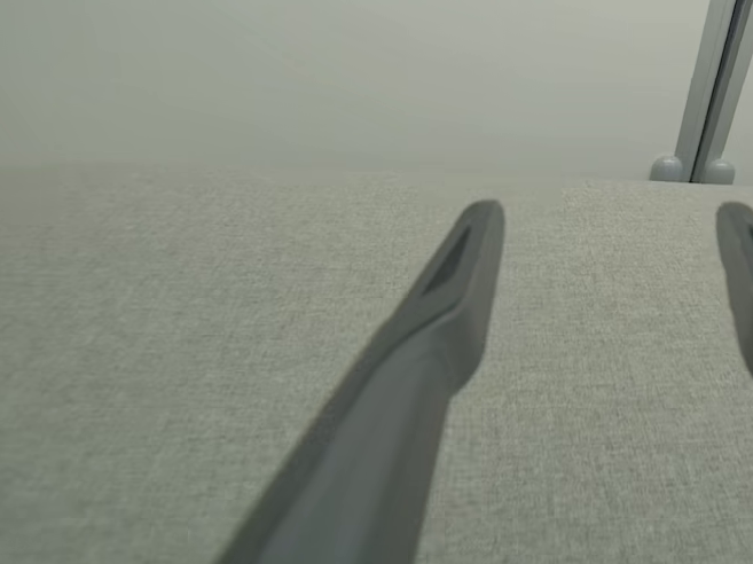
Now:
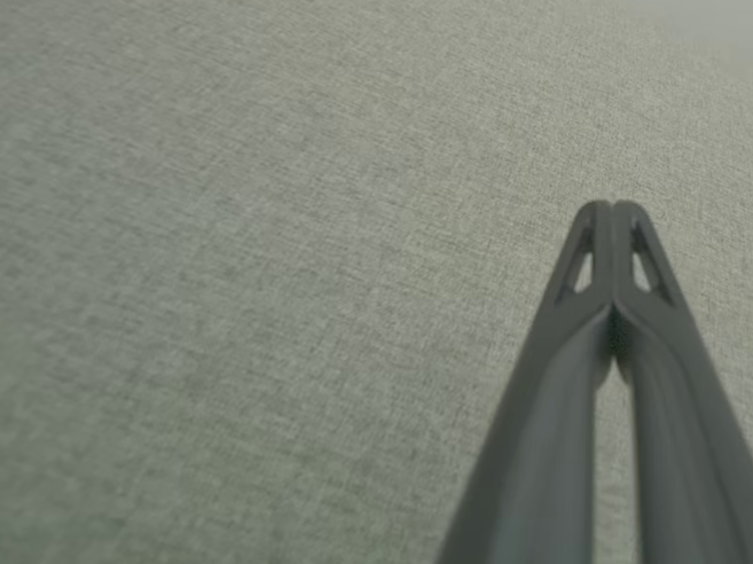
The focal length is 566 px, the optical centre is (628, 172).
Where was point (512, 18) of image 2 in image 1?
[279, 303]
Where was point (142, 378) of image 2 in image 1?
out of view
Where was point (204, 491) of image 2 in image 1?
out of view
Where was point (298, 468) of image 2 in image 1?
out of view
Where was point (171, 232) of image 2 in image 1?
out of view
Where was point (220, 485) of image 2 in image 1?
out of view
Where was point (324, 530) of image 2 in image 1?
out of view
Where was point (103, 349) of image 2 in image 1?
out of view
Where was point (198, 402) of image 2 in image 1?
out of view
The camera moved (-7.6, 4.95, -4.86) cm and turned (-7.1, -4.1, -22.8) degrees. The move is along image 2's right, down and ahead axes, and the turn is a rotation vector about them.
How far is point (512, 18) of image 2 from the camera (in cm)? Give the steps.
Same point in image 1: (279, 303)
Lens distortion: small
Without the rotation = (279, 303) rotated by (7.1, 4.1, 22.8) degrees = (325, 99)
Disparity in x = 325 − 512 = -187 px
Pixels from centre = 325 − 628 = -303 px
Depth = (focal length × move right − pixels from centre × move ahead) ÷ disparity = (566 × (-7.6) − (-303) × (-4.86)) ÷ (-187) = (-4301.6 − 1472.58) ÷ (-187) = -5774.18 ÷ (-187) = 30.9 cm
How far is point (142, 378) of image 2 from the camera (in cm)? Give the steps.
Same point in image 1: out of view, so can't triangulate
Depth by eye ≈ 12.3 cm
